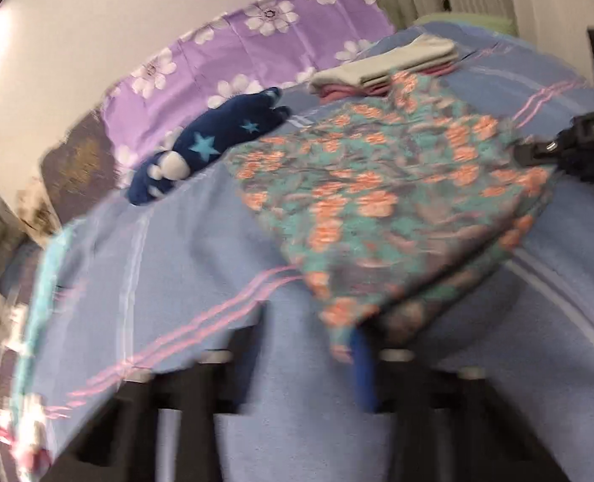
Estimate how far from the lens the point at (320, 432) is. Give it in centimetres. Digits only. 10.7
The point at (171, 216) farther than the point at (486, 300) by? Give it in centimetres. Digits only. 23.1
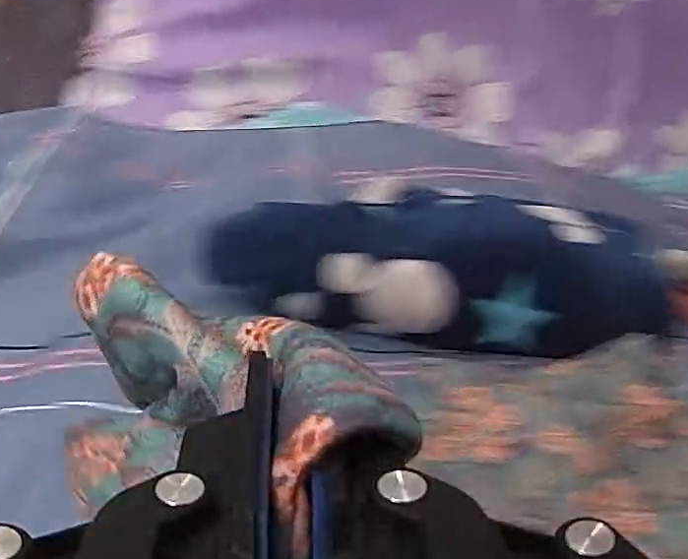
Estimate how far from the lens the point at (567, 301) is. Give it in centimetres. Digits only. 41.5
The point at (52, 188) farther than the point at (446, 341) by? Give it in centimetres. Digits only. 11.7
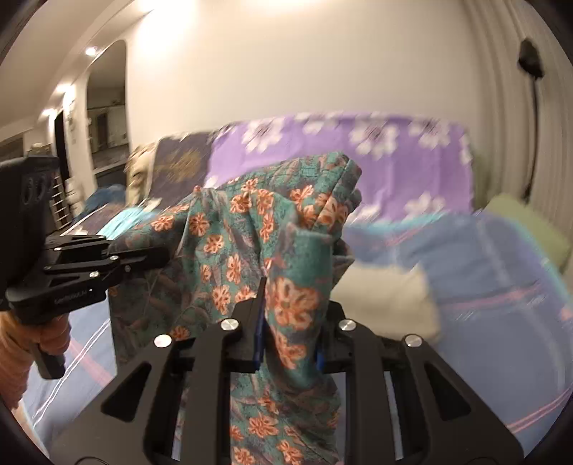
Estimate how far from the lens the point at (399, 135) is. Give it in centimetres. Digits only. 93.4
